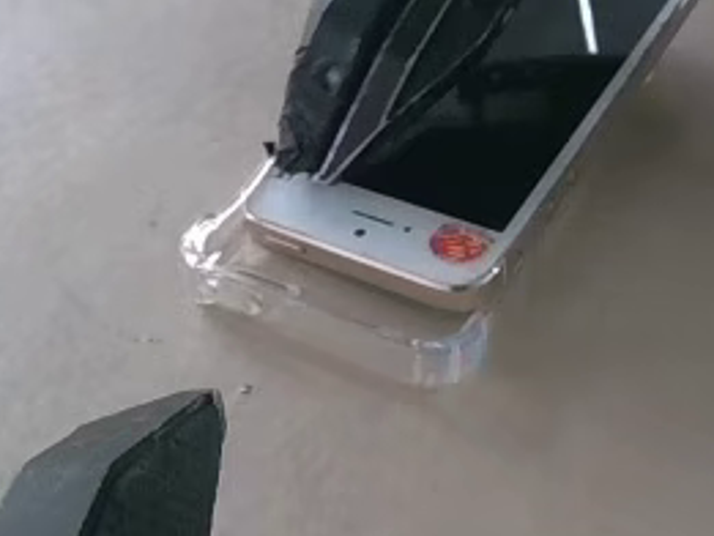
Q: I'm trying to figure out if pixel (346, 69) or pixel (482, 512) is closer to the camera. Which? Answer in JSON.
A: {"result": "pixel (482, 512)"}
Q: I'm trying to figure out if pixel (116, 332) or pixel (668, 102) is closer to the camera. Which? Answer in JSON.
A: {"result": "pixel (116, 332)"}
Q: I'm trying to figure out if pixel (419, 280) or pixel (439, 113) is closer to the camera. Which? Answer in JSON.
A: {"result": "pixel (419, 280)"}
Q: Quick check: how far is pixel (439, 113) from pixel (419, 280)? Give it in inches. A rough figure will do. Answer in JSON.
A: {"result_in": 2}
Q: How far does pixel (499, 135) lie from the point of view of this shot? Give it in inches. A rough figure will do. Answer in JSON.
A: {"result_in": 9}
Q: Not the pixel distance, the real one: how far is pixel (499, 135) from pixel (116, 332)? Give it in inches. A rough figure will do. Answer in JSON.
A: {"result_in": 3}
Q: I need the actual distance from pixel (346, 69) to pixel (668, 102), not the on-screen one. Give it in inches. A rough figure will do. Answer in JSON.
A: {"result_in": 3}
